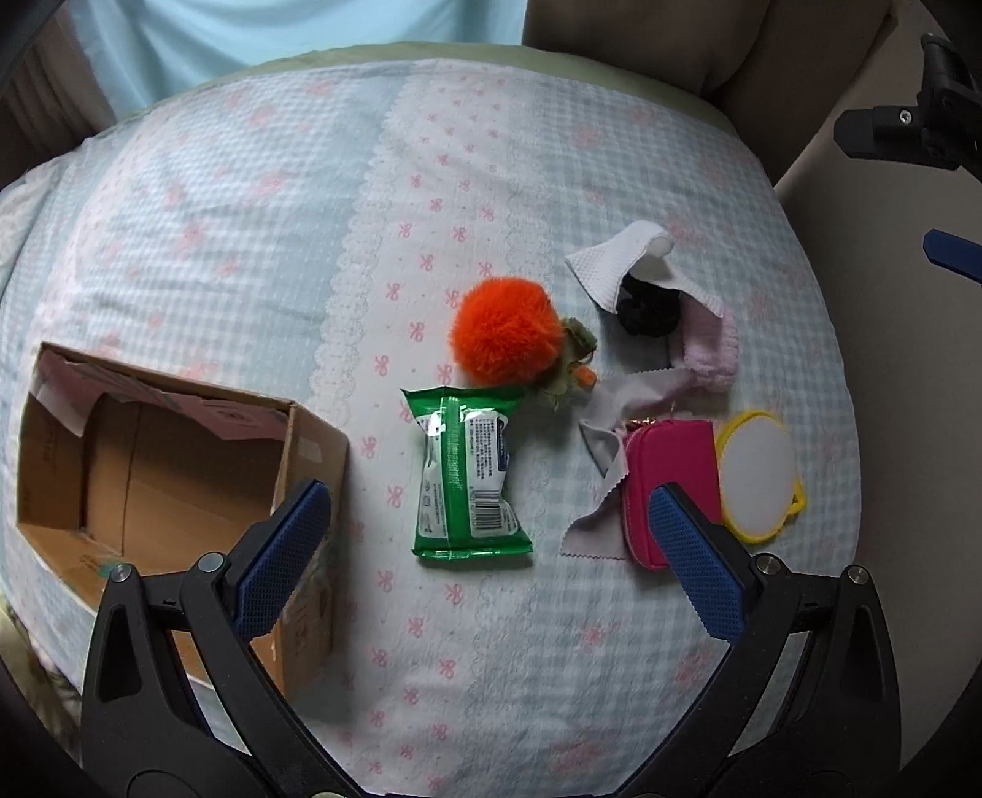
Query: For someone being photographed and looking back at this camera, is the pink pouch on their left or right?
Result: left
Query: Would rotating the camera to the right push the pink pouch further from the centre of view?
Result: no
